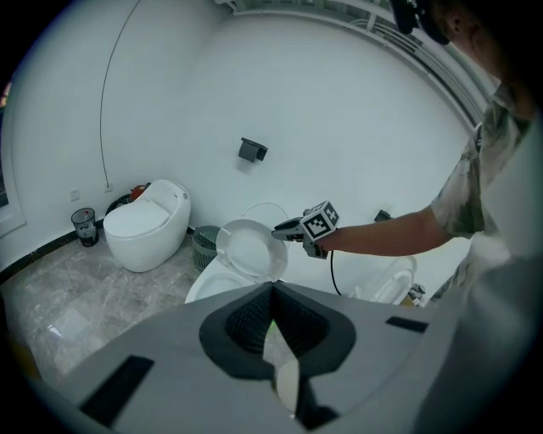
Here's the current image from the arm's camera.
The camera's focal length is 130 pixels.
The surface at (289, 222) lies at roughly 42.3 cm from the camera.
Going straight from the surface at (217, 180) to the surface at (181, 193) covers 32.9 cm.
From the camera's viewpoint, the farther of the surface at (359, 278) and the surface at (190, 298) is the surface at (359, 278).
